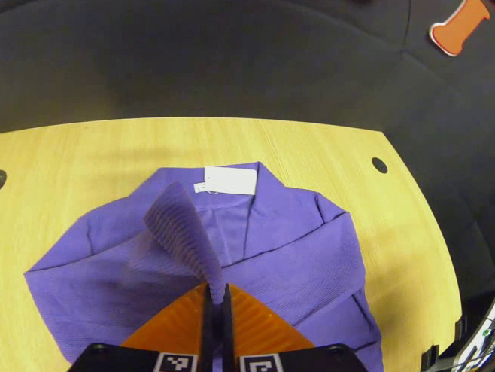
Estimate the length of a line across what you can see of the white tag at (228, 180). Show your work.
Real span: about 9.0 cm
Edges: (205, 179), (256, 182)
Span in the image = sqrt((256 - 205)^2 + (182 - 179)^2) = 51 px
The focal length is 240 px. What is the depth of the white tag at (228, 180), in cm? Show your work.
Depth = focal length * real span / span in the image = 240 * 9.0 / 51 = 42.4 cm
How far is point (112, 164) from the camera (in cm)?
40.6
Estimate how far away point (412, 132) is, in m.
0.542
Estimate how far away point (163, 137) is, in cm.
46.0
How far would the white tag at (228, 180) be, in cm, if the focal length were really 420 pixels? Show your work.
Depth = focal length * real span / span in the image = 420 * 9.0 / 51 = 74.1 cm
